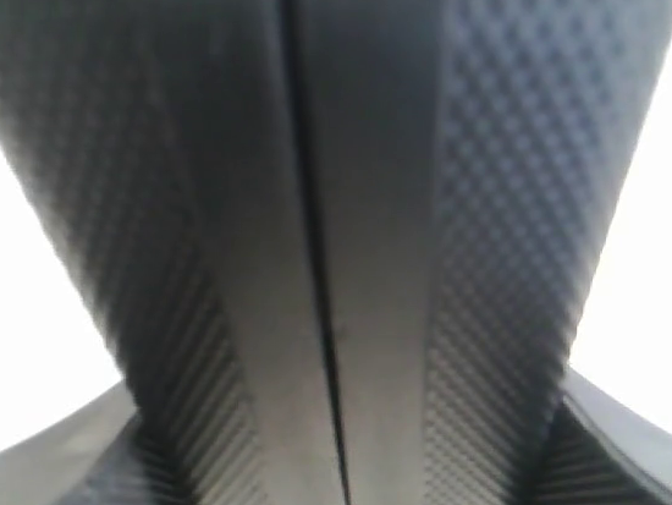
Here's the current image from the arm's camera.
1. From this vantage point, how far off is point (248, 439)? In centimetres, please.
Roughly 7.8 cm.
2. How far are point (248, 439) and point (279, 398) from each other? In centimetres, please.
My estimate is 1.0 cm.
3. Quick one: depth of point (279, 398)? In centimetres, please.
It's 7.2 cm away.
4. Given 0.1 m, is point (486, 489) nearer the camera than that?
Yes
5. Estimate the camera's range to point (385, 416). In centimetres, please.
I'd say 7.3 cm.
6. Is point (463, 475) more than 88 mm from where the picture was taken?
No
